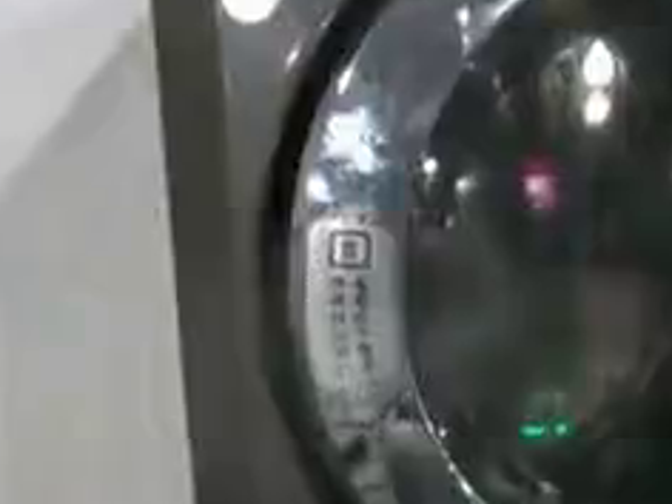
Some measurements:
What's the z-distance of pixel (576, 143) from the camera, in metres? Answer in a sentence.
Relative to the camera, pixel (576, 143) sits at a depth of 0.622 metres.
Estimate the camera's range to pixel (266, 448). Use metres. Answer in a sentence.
The distance between the lens and pixel (266, 448) is 0.611 metres.
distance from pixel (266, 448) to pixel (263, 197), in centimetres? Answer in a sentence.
Going straight from pixel (266, 448) to pixel (263, 197) covers 16.3 centimetres.
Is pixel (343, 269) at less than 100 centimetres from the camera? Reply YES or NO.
YES
